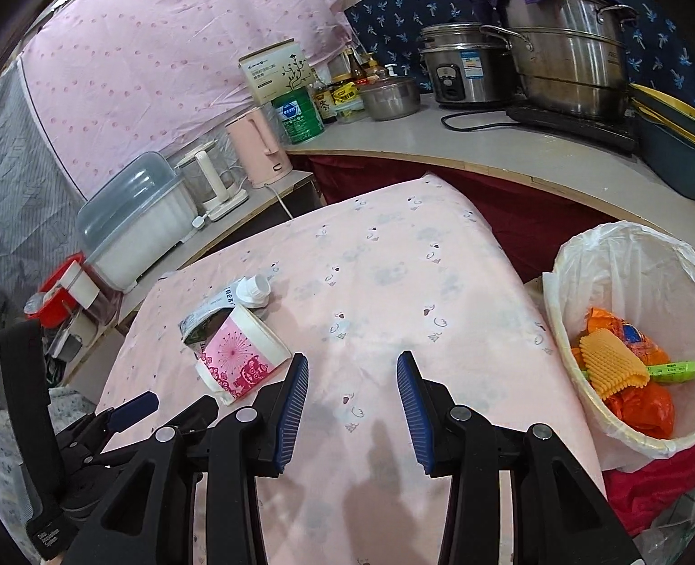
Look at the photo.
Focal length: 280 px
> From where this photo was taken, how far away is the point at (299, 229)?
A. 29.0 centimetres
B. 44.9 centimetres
B
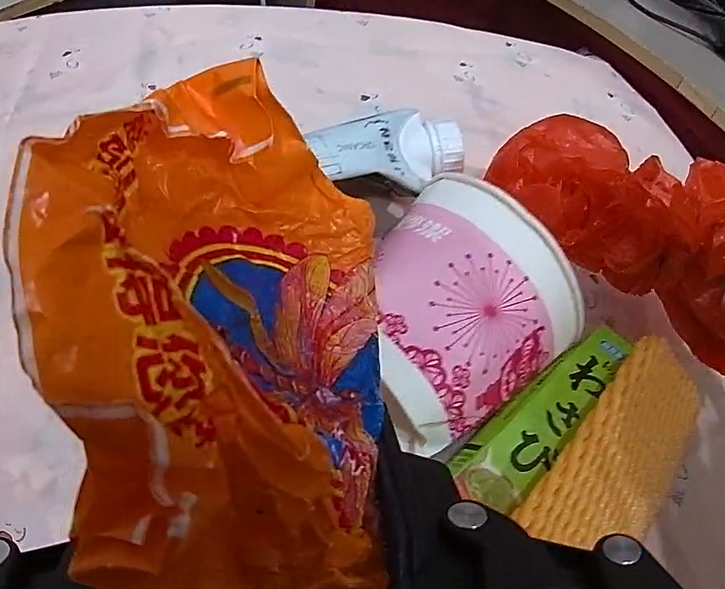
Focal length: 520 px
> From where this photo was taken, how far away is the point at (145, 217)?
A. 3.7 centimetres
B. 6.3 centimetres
B
